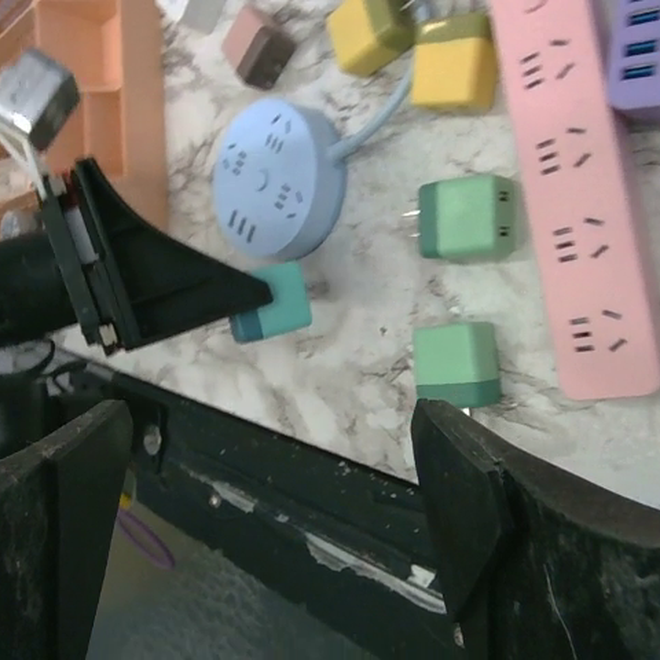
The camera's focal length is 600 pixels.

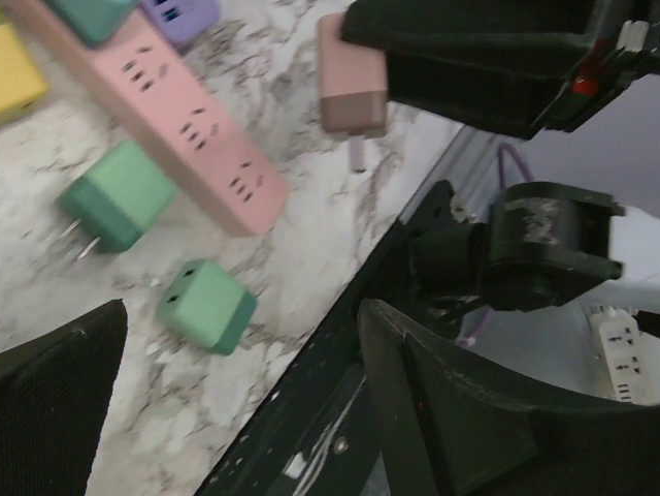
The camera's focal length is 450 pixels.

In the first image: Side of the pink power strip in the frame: right.
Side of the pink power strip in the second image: left.
